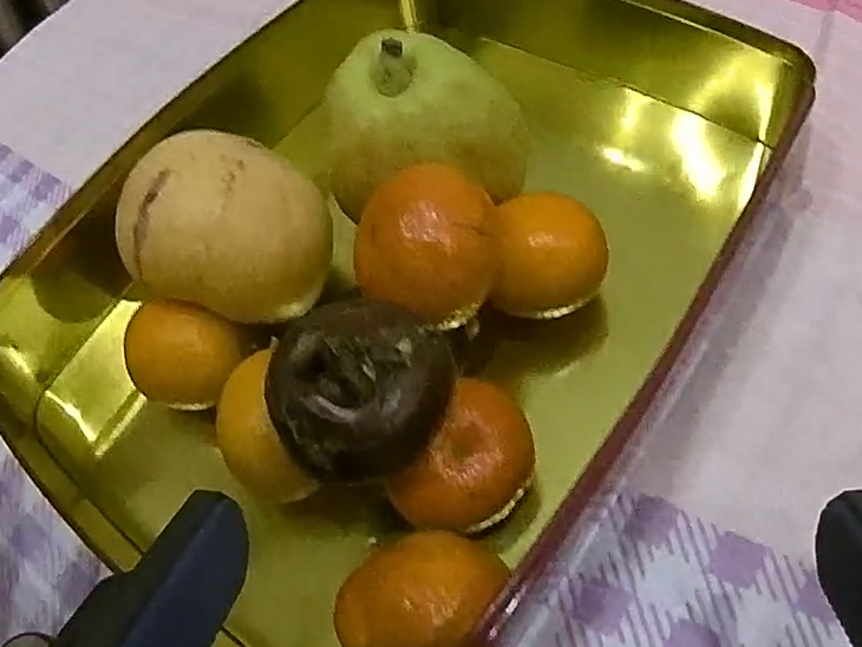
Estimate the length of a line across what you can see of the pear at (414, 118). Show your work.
Real size ~ 5.5 cm
Edges: (328, 130), (517, 104)
Size in pixels = sqrt((517 - 328)**2 + (130 - 104)**2) = 191 px
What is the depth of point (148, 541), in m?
0.181
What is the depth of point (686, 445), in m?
0.193
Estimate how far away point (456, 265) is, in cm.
16.9
